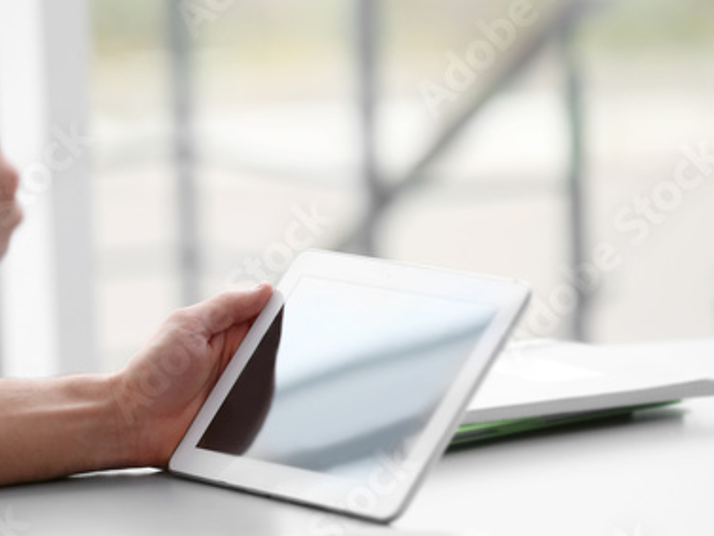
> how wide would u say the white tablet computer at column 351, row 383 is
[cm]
Approx. 16.4 centimeters.
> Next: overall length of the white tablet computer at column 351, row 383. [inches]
Approx. 10.1 inches.
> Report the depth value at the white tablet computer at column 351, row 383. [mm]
Approx. 1506 millimeters.
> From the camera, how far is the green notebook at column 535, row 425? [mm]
Approx. 1653 millimeters.
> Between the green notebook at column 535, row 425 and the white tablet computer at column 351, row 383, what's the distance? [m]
Approx. 0.206 meters.
